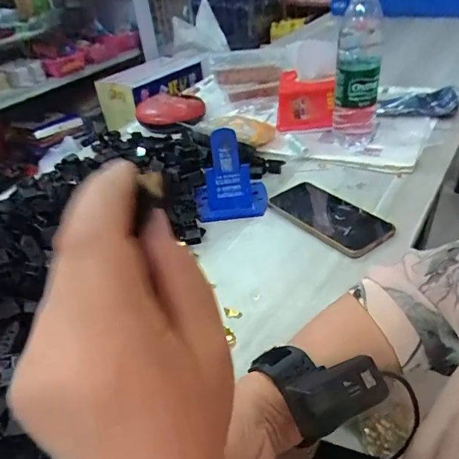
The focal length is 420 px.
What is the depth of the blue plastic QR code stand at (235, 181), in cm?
55.7
